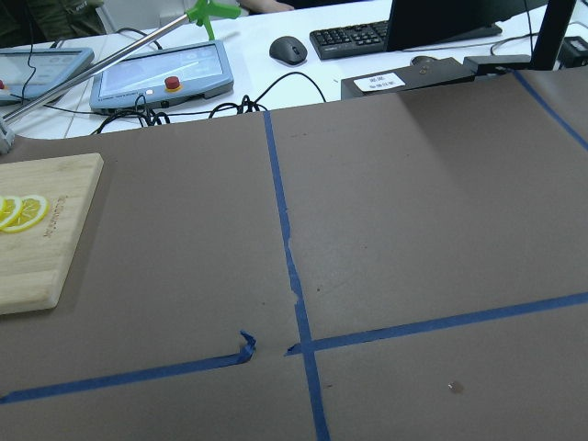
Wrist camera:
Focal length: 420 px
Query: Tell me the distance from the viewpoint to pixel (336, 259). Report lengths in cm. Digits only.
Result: 44
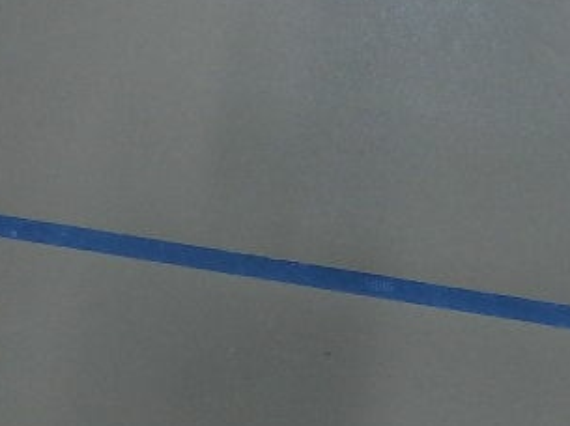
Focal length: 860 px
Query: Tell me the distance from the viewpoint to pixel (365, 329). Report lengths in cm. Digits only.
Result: 38
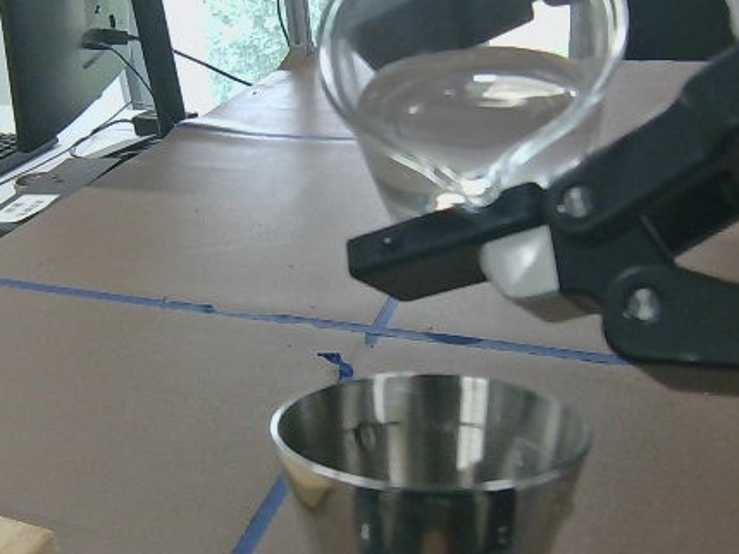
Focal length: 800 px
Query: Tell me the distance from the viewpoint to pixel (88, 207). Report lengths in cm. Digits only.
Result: 81
